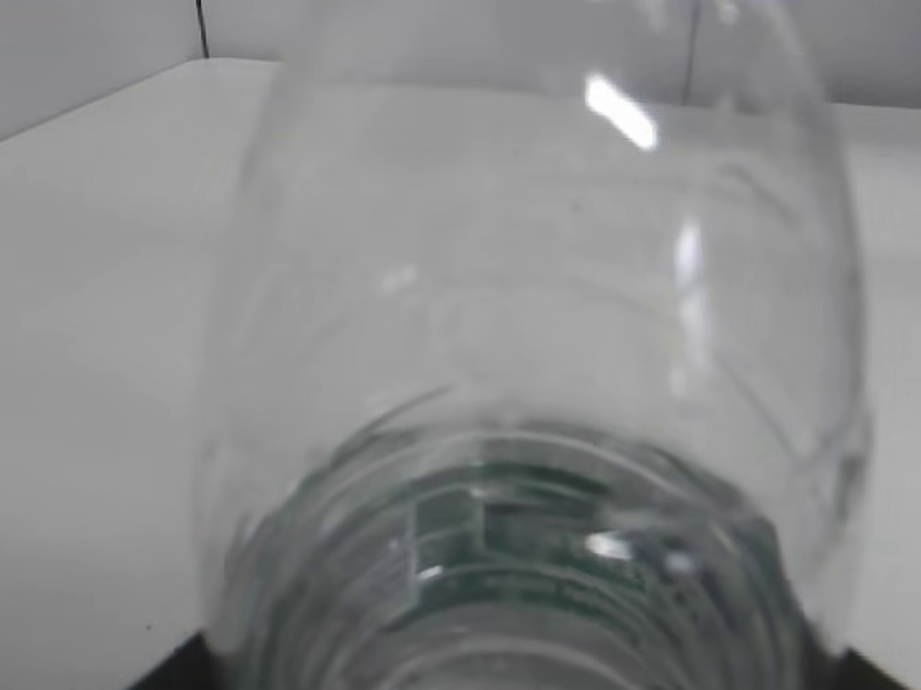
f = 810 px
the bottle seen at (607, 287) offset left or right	4.2 centimeters right
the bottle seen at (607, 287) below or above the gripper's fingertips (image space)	above
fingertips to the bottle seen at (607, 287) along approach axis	20.1 centimeters
